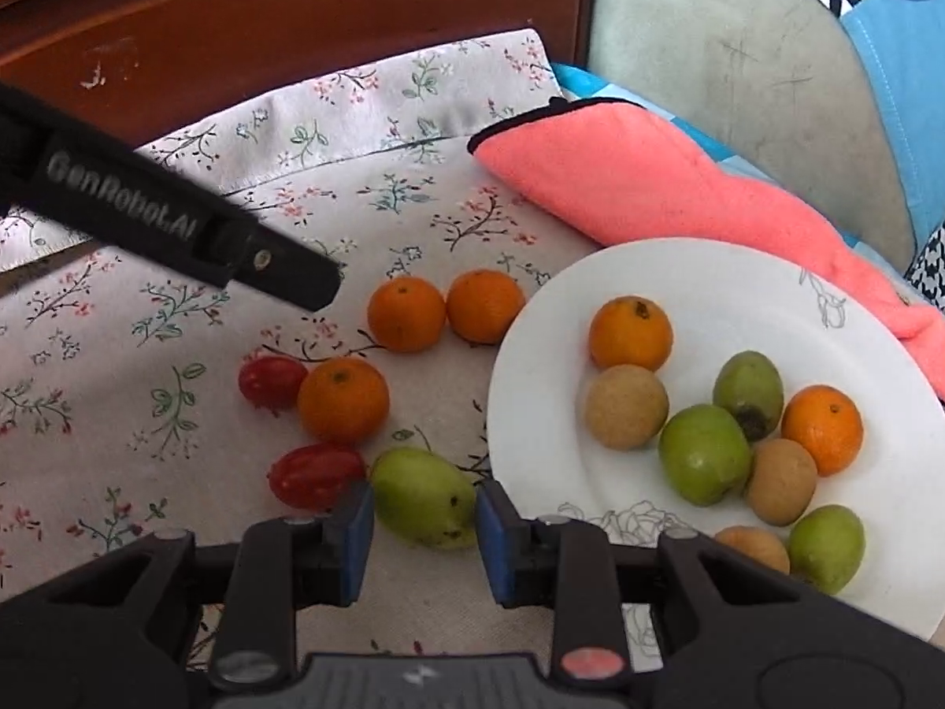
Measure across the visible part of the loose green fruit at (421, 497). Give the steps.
Physical size ≈ 2.4 cm
Opposite edges: (421, 545), (423, 448)
Size in pixels = sqrt((423 - 421)^2 + (545 - 448)^2) = 97 px
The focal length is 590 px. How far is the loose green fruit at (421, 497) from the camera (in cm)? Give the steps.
Distance from the camera = focal length * physical size / size in pixels = 590 * 2.4 / 97 = 14.6 cm
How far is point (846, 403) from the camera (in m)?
0.17
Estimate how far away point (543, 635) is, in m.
0.16
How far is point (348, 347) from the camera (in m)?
0.24
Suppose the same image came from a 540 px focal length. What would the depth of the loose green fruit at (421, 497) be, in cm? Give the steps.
Distance from the camera = focal length * physical size / size in pixels = 540 * 2.4 / 97 = 13.4 cm
